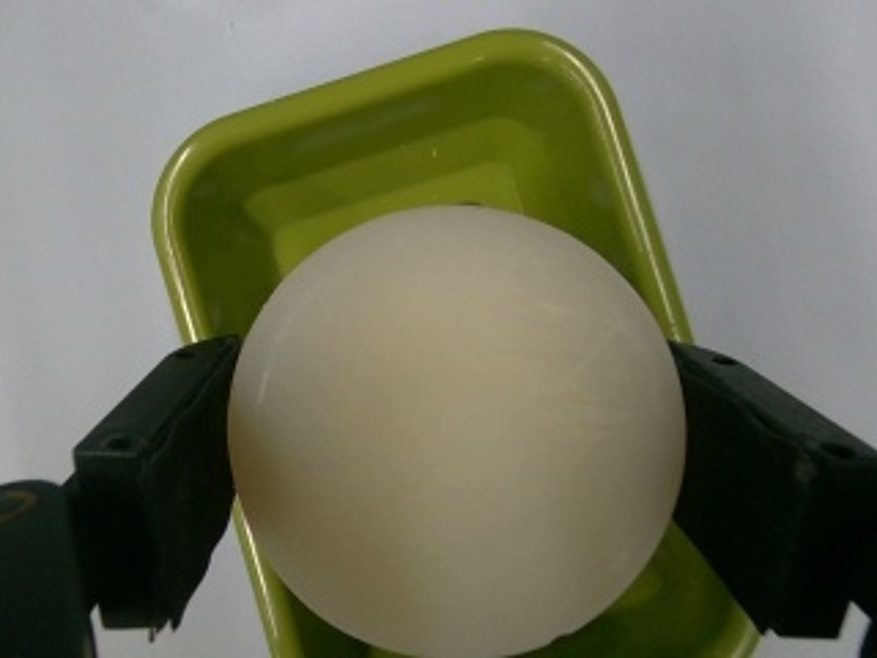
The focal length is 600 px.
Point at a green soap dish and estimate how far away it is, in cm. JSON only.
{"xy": [480, 122], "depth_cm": 12.9}
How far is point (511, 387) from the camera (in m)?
0.075
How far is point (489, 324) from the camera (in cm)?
7.5
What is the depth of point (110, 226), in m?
0.156
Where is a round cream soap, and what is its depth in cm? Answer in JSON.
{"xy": [456, 412], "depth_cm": 7.5}
